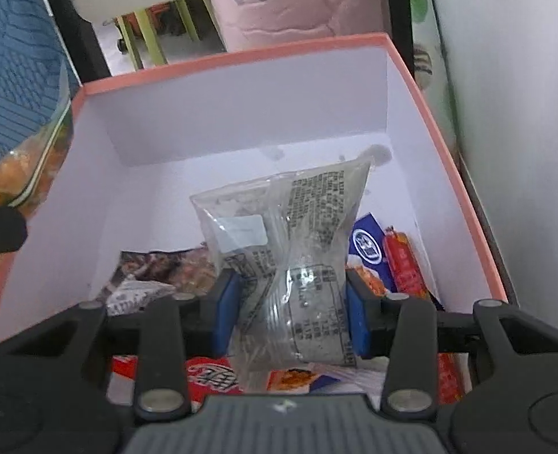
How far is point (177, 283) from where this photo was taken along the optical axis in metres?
0.290

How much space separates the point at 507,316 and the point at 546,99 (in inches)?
18.30

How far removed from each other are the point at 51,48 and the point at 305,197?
319 mm

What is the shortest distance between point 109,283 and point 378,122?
286 millimetres

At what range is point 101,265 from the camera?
352 millimetres

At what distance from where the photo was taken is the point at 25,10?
0.282m

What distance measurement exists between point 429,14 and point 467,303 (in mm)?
665

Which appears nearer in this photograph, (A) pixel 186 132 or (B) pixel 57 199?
(B) pixel 57 199

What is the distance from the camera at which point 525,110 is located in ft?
1.572

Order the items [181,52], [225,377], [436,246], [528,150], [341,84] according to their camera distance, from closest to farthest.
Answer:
[225,377]
[436,246]
[341,84]
[528,150]
[181,52]

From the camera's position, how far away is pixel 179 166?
420 millimetres

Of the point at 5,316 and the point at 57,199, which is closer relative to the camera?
the point at 5,316

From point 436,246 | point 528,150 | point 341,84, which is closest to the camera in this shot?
point 436,246

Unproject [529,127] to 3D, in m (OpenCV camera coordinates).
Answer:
(0.331, -0.123, 0.478)

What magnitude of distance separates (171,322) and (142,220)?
320 millimetres

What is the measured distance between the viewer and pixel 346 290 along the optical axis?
4.88 inches

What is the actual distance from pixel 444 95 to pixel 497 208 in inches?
9.67

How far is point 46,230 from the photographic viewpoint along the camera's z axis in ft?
0.947

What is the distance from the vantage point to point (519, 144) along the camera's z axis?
0.521 m

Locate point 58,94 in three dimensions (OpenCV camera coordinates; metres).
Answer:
(-0.204, -0.116, 0.339)

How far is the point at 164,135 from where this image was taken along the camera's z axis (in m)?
0.400

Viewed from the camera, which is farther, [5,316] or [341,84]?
[341,84]

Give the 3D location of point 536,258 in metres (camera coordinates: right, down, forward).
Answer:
(0.365, 0.053, 0.526)
